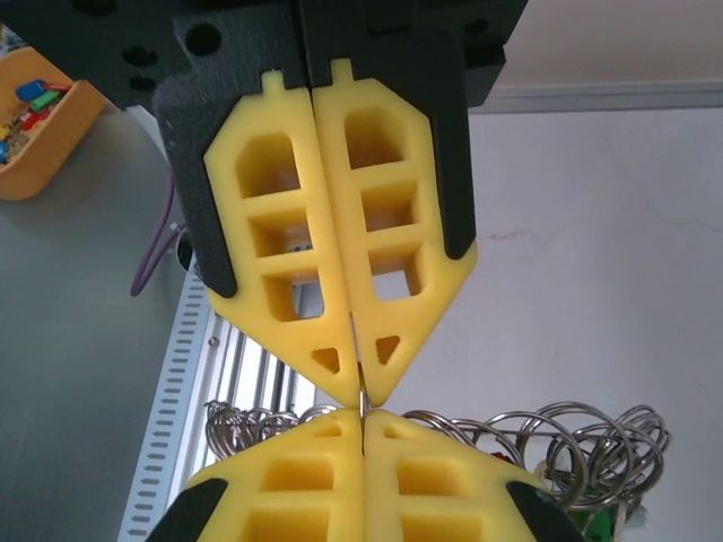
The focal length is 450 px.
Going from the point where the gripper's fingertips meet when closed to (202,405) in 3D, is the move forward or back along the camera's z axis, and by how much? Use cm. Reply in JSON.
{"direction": "forward", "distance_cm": 36.5}

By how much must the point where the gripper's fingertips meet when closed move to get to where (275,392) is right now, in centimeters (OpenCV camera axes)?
(-8.9, 9.2, 36.7)

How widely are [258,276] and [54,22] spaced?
5.4 cm

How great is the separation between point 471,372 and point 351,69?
0.417 meters

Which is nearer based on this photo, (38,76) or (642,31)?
(642,31)

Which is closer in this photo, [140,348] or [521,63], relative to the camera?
[140,348]

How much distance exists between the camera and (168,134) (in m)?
0.073

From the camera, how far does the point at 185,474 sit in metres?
0.430

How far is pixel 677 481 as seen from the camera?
1.271ft

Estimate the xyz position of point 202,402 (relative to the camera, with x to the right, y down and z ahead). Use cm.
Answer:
(-16.3, 13.7, 46.1)

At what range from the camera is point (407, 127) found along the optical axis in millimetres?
74

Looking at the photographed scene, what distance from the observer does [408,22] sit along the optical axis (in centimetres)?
7.1

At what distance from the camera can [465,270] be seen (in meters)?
0.081

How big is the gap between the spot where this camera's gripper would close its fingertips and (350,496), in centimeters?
3.4

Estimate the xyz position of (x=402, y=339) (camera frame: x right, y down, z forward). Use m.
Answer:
(0.008, 0.013, 0.083)

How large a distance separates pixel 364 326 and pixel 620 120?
2.116 ft

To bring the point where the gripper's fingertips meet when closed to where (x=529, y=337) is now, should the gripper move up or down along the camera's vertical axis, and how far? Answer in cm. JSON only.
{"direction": "down", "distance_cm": 3.5}

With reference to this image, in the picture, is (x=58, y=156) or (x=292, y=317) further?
(x=58, y=156)

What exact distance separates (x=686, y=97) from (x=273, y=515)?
78.6 centimetres

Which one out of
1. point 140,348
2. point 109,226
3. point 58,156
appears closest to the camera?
point 140,348

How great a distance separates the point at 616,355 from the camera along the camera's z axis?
0.443m

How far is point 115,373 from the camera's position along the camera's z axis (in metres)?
0.484

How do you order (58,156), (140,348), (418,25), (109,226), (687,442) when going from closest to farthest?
(418,25)
(687,442)
(140,348)
(109,226)
(58,156)

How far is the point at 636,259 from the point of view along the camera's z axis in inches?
19.24

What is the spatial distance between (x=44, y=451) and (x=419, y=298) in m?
0.530

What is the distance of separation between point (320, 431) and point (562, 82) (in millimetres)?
741

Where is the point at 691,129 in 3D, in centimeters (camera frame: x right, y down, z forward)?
(42.8, -18.2, 56.5)
